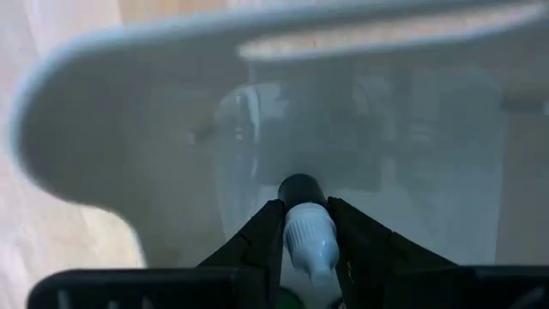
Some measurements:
<question>What's the z-distance of the bottle near column 309, row 233 from the camera? Say it as you would aloud.</question>
<answer>Three inches.</answer>
<question>Along the viewing direction, how far away is pixel column 31, row 124? Say it as you would aloud.</question>
<answer>Five inches.</answer>
<question>what is distance between pixel column 135, row 147 and pixel column 329, row 223
Say it as you would aloud.</question>
<answer>Four inches.</answer>
<question>Which lies at the greater depth: pixel column 329, row 223 or pixel column 467, row 175?</question>
<answer>Pixel column 467, row 175.</answer>
<question>Kindly provide the distance between the bottle near column 309, row 233 and pixel column 31, row 124. Say it as you would aloud.</question>
<answer>Six inches.</answer>
<question>Can you tell how far pixel column 135, row 147 is from the camera? Say it as you would aloud.</question>
<answer>Five inches.</answer>
